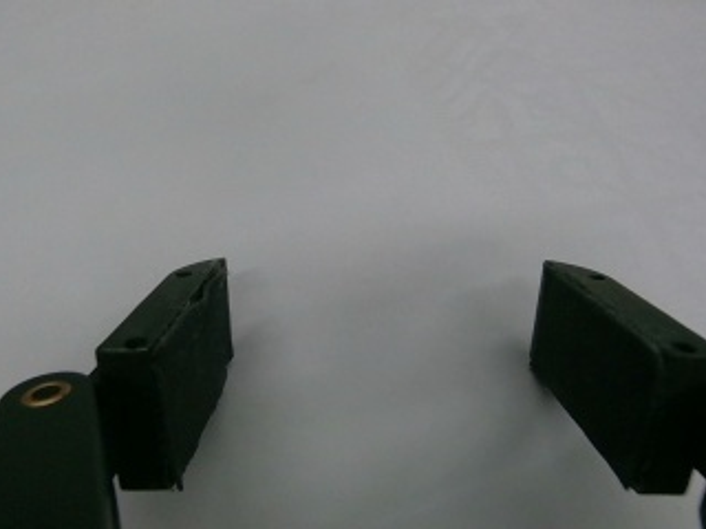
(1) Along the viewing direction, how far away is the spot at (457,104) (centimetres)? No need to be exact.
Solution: 22
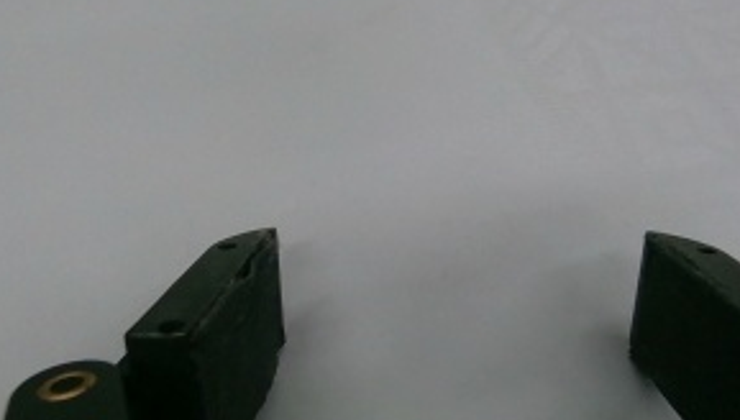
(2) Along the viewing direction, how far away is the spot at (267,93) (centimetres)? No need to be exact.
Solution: 18
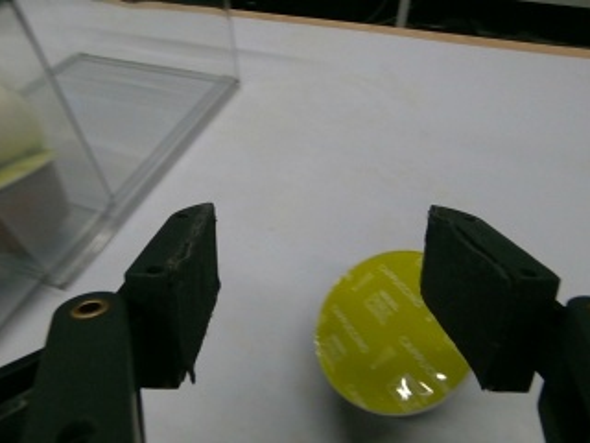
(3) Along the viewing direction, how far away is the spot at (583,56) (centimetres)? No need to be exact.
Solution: 34
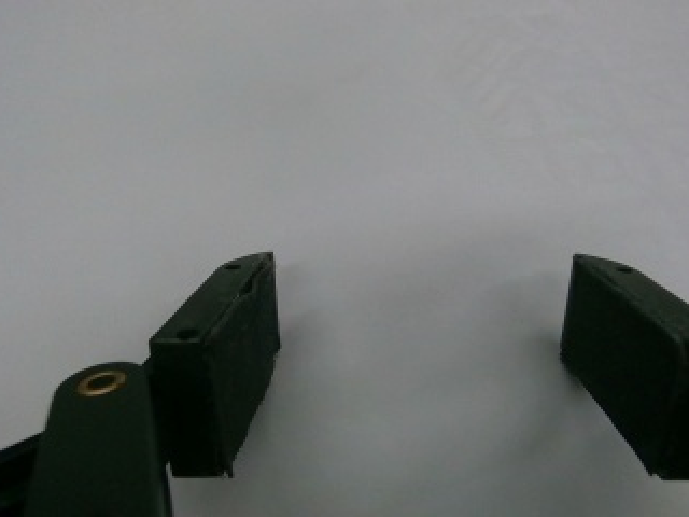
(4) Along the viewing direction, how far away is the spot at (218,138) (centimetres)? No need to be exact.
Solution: 17
